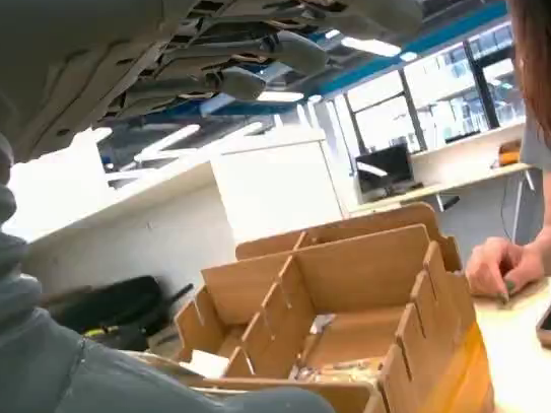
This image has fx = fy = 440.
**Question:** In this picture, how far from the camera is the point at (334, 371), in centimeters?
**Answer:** Close to 25.4 centimeters.

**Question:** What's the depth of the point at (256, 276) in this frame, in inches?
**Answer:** Roughly 13.1 inches from the viewpoint.

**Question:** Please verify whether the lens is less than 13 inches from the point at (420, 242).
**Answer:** Yes.

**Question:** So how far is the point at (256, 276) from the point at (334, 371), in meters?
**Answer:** They're about 0.102 meters apart.

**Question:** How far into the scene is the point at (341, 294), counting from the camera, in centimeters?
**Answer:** I'd say 29.2 centimeters.

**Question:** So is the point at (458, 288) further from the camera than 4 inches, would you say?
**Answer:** Yes.

